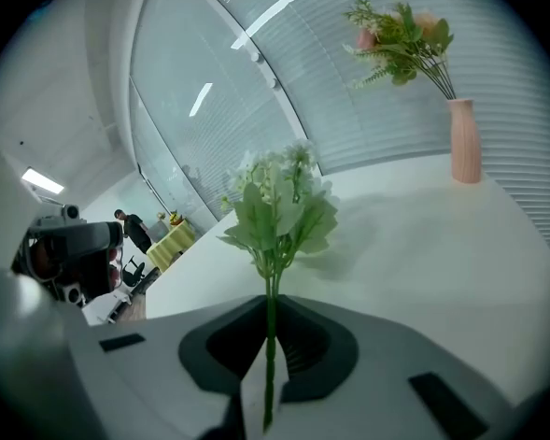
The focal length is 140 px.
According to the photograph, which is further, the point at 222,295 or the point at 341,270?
the point at 222,295

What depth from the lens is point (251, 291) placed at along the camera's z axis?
193 mm

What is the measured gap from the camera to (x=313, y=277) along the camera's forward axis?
0.562ft

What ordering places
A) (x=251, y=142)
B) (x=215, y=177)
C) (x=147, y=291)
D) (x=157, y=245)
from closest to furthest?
(x=147, y=291) → (x=251, y=142) → (x=215, y=177) → (x=157, y=245)

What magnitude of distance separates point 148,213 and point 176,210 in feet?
5.108

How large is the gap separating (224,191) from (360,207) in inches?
32.00

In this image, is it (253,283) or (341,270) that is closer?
(341,270)

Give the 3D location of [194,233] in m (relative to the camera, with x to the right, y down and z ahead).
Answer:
(-1.153, 0.184, 1.845)

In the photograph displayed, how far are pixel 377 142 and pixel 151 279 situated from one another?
4.018m

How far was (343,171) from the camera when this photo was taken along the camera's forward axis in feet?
1.348

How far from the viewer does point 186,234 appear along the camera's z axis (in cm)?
174.8

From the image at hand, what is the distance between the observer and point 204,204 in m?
1.137

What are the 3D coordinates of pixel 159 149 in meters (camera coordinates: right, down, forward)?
(-1.117, -0.706, 1.050)

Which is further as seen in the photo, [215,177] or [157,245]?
[157,245]

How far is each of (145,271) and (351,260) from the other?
4.006 meters

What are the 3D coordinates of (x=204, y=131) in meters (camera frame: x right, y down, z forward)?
(-0.374, -0.480, 0.636)

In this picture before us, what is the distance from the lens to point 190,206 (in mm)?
1391

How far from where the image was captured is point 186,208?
1.541 metres

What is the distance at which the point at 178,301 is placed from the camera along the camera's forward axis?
0.772 ft

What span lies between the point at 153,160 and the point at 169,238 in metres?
1.026

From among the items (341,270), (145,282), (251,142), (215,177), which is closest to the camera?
(341,270)

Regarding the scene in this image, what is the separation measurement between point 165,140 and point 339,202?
1.347m

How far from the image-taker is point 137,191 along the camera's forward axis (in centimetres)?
237.6
